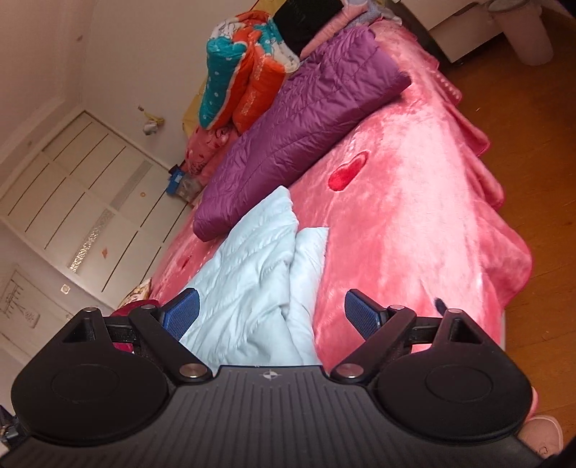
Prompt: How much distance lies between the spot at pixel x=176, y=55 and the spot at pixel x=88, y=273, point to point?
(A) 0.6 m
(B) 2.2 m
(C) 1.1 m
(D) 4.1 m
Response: (B) 2.2 m

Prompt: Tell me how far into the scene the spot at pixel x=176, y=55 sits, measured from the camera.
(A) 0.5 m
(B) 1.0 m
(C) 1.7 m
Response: (C) 1.7 m

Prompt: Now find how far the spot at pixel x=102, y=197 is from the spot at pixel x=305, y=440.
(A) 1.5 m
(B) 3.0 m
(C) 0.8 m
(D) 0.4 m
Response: (B) 3.0 m

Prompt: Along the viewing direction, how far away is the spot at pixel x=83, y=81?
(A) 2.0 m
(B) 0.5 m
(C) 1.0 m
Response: (A) 2.0 m

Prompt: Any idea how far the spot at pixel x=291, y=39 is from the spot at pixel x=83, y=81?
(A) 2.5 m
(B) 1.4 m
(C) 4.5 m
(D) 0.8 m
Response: (A) 2.5 m

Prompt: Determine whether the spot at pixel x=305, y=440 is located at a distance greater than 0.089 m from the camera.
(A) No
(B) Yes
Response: (A) No

